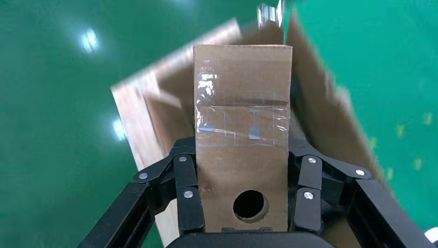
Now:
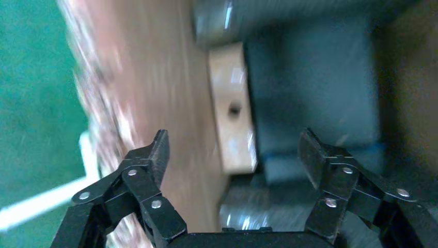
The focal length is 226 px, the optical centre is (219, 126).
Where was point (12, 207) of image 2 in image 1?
out of view
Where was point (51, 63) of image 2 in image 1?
[105, 155]
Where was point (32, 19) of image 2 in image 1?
[91, 132]
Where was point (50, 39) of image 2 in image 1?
[103, 140]
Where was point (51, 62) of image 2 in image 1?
[105, 154]
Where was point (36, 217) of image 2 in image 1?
out of view
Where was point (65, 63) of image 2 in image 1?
[114, 153]
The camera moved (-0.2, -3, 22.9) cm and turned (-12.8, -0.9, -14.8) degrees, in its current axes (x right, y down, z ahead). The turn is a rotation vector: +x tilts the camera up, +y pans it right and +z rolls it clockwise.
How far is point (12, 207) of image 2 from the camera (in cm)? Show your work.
Match in image 1: out of view, so can't triangulate
Depth by eye ≈ 47.0 cm
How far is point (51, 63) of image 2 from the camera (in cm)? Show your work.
Match in image 1: (105, 155)
Lens distortion: small
Without the rotation = (105, 155) rotated by (12.8, 0.9, 14.8) degrees = (111, 75)
Disparity in x = 111 - 51 = 60 px
Pixels from centre = 111 - 219 = -108 px
Depth = (focal length · move right - pixels from centre · move ahead) / disparity = (226 · (-0.2) - (-108) · 22.9) / 60 = (-45.2 - (-2473.2)) / 60 = 2428 / 60 = 40.5 cm
